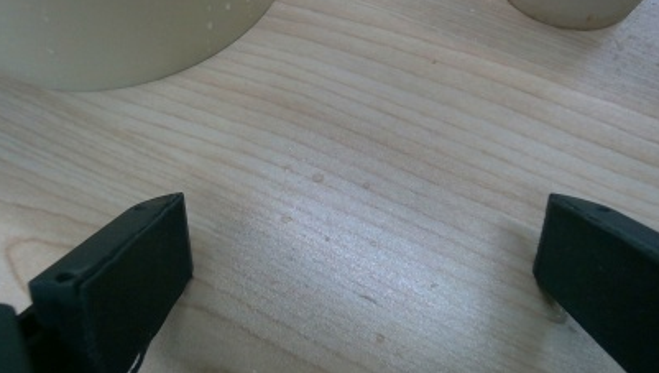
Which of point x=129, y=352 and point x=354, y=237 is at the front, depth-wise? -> point x=129, y=352
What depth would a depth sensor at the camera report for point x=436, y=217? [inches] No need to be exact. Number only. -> 4
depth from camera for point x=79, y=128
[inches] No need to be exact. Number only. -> 5
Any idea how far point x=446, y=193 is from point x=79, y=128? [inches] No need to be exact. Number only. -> 5
